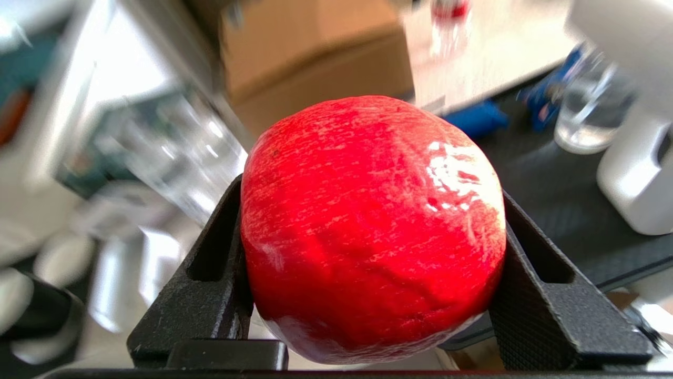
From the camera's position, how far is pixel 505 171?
1.446 feet

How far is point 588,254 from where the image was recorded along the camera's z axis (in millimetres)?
361

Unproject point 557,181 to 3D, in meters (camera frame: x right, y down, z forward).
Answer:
(0.267, -0.011, 0.415)

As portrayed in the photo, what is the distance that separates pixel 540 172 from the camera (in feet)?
1.397

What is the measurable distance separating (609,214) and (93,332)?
710 mm

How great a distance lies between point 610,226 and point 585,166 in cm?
8.3

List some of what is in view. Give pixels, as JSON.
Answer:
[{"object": "deep-red fruit", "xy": [368, 226]}]

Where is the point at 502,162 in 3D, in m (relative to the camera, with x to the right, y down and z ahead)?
(0.216, -0.036, 0.448)

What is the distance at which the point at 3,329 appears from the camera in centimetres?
43.8

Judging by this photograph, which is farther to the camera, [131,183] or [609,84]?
[131,183]

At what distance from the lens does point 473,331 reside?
1.152ft

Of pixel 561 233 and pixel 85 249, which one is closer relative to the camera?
pixel 561 233

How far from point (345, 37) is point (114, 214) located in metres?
0.427

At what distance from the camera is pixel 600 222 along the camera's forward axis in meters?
0.375

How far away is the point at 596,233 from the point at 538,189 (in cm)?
7.7

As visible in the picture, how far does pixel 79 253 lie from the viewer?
0.584 meters

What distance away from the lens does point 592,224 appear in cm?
37.6
